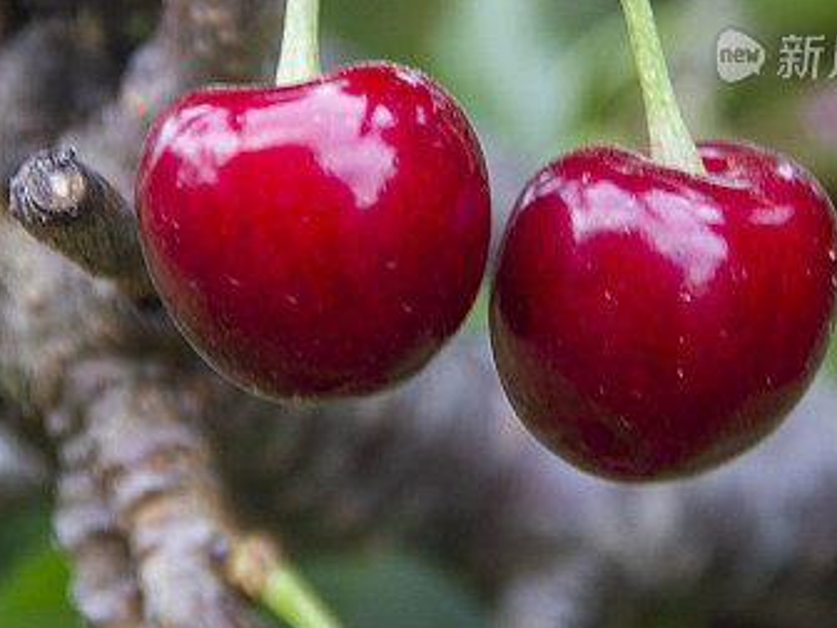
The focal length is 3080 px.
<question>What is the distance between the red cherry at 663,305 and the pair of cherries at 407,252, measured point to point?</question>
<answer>From the red cherry at 663,305 to the pair of cherries at 407,252 it is 1.9 centimeters.</answer>
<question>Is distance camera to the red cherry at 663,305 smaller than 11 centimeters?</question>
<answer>no</answer>
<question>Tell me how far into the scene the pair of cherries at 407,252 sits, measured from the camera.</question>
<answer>The distance between the camera and the pair of cherries at 407,252 comes out to 20.6 centimeters.</answer>
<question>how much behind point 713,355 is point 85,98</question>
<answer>Point 85,98 is farther from the camera than point 713,355 by 6.0 centimeters.</answer>
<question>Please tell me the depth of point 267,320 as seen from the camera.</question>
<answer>Point 267,320 is at a depth of 20.7 centimeters.</answer>
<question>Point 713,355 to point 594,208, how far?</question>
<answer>A straight line from point 713,355 to point 594,208 would be 1.3 centimeters long.</answer>
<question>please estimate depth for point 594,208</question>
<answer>Relative to the camera, point 594,208 sits at a depth of 21.4 centimeters.</answer>
